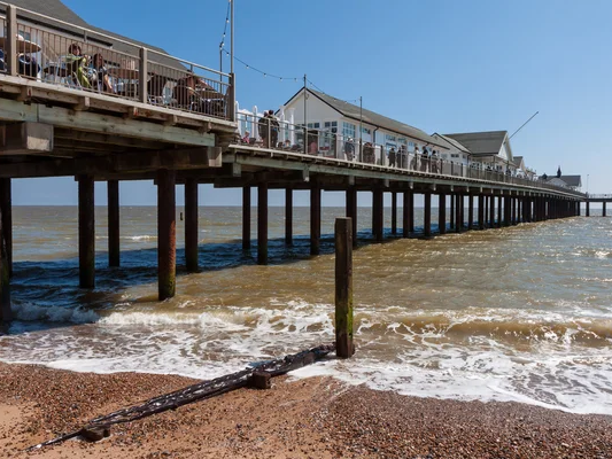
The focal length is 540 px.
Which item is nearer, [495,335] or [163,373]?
[163,373]

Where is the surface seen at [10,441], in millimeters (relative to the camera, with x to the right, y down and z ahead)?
(-2935, 2108, 5502)

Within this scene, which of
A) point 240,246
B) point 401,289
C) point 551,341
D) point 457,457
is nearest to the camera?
point 457,457

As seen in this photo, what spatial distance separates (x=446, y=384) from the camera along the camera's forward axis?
750 cm

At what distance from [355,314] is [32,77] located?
766 centimetres

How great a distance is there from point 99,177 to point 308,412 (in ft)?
51.3

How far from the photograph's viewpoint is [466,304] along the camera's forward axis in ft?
44.8

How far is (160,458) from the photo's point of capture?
511cm

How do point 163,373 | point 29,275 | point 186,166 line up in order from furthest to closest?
1. point 29,275
2. point 186,166
3. point 163,373

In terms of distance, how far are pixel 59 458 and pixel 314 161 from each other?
15.2 m

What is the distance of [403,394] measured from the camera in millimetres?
7039

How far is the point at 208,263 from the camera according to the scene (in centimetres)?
2276

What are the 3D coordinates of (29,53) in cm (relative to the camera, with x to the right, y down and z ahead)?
(-437, -279, 873)

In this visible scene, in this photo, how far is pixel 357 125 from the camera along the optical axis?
31.7m

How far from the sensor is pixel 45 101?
8.90 m

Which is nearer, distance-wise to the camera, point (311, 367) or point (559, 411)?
point (559, 411)

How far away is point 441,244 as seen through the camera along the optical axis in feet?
102

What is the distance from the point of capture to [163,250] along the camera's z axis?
13142 mm

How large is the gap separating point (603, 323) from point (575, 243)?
82.8 ft

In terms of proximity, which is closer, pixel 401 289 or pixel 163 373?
pixel 163 373

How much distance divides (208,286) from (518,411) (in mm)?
11092

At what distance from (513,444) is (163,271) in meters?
9.71

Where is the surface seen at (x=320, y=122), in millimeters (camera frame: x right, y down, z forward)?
(855, -6104, 30957)
